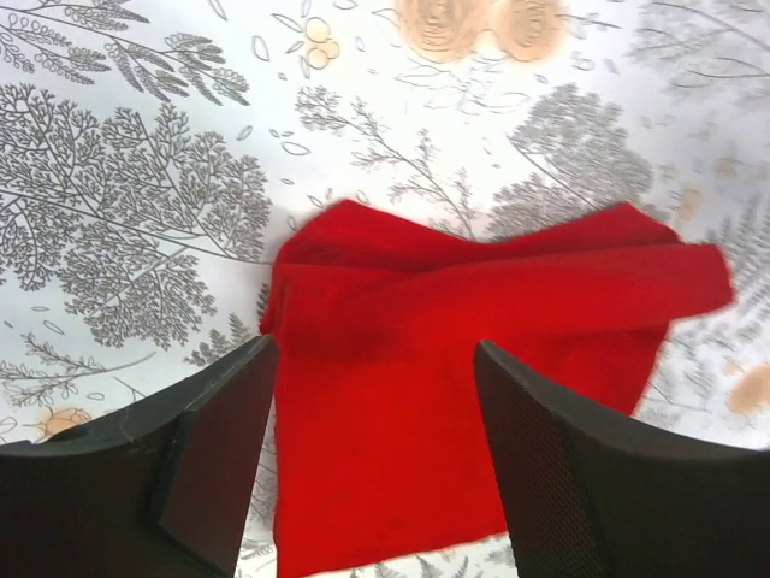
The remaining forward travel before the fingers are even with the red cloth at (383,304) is 1.6 inches.
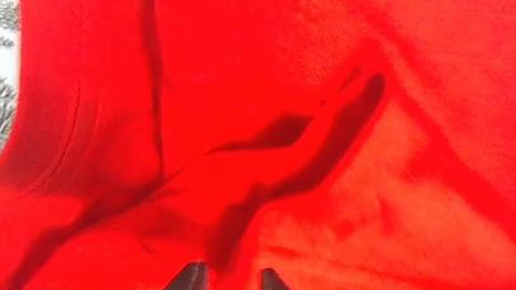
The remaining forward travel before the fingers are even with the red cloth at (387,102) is 1.4 inches.
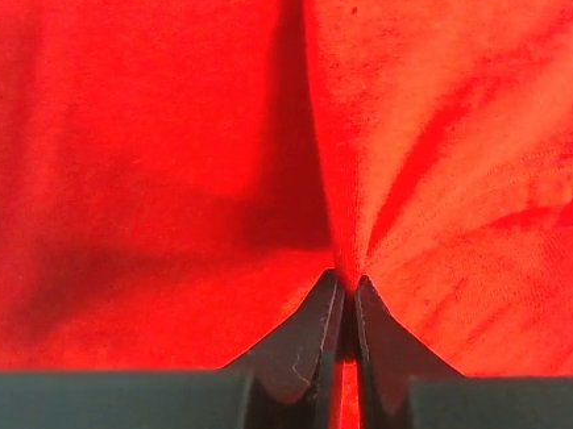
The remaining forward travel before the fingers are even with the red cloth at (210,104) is 0.7 inches.
